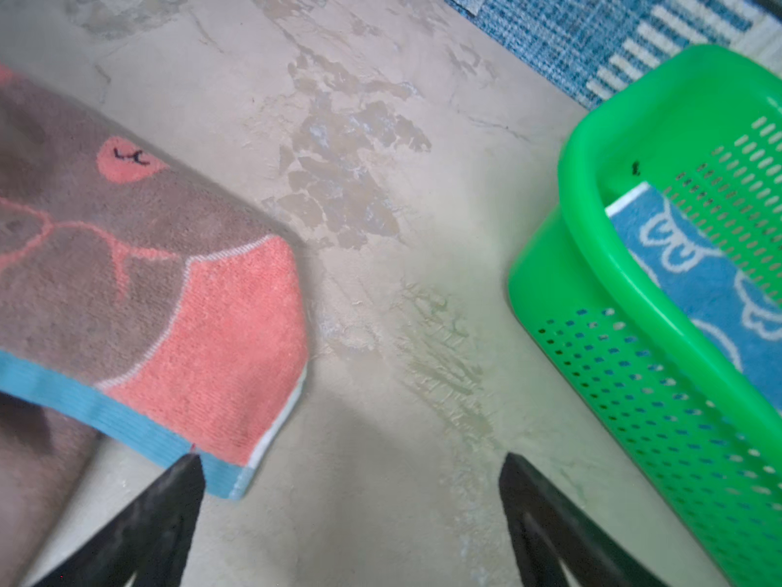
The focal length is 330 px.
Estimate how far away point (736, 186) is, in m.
0.26
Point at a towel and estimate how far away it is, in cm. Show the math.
Position in the image: (88, 285)
Edge pixels: (10, 394), (125, 136)
Apparent size = sqrt((125 - 10)^2 + (394 - 136)^2) = 282 px
Physical size ≈ 12.9 cm
Depth = focal length * physical size / apparent size = 330 * 12.9 / 282 = 15.1 cm
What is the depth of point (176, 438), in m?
0.14
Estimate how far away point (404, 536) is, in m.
0.16
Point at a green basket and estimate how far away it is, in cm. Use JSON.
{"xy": [709, 129], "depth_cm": 25.1}
